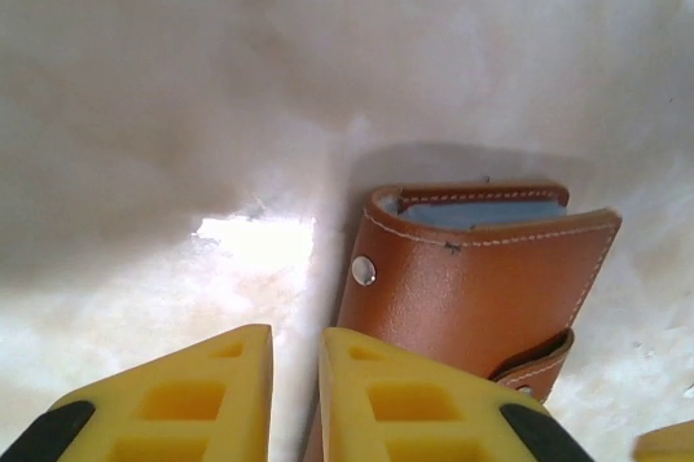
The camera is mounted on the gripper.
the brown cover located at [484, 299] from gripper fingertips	5.2 cm.
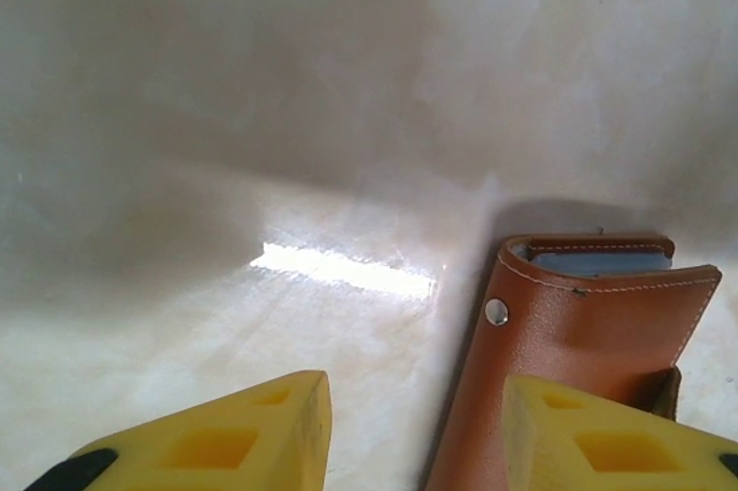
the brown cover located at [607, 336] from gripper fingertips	6.8 cm.
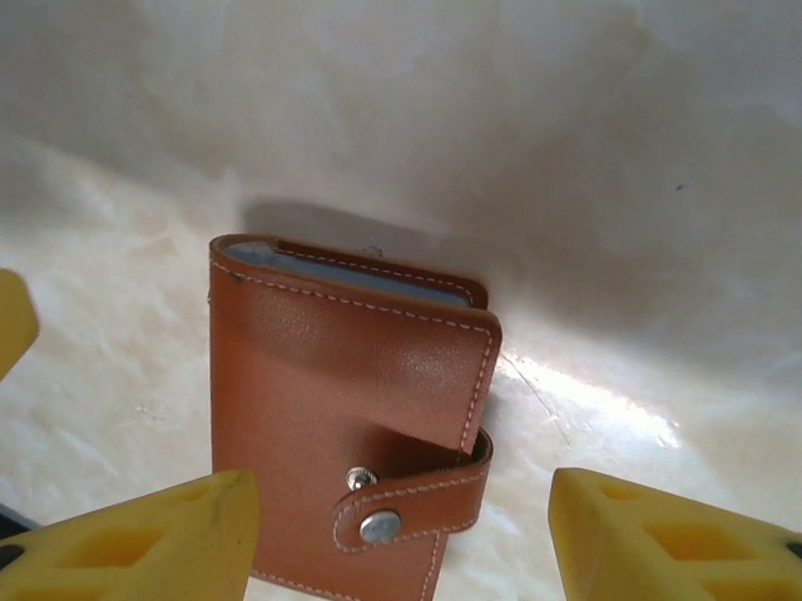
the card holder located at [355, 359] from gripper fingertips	3.4 cm.
